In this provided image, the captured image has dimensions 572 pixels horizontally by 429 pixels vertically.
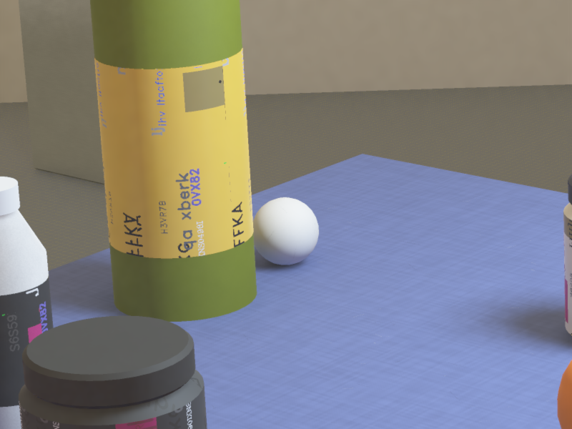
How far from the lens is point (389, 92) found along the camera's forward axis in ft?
15.251

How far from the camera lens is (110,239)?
4.387 feet

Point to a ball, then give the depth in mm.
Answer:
(285, 231), 1384 mm

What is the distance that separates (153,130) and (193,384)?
388mm

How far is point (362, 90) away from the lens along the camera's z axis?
183.92 inches

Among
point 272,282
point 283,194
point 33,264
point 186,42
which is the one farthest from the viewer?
point 283,194

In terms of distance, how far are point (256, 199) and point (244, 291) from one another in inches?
8.54

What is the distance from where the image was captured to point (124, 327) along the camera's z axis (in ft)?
3.078

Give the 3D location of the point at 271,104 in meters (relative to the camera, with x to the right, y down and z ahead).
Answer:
(-0.031, -0.230, 4.609)

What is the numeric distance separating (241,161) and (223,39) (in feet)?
0.255

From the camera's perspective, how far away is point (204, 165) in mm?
1295

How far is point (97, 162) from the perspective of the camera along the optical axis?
13.462 feet

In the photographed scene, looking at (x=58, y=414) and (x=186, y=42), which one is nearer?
(x=58, y=414)

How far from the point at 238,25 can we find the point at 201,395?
42.4cm

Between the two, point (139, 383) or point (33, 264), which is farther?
point (33, 264)

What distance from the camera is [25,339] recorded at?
116.1 cm

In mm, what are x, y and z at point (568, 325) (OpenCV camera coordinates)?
(160, 63, 1251)

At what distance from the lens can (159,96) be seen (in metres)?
1.278
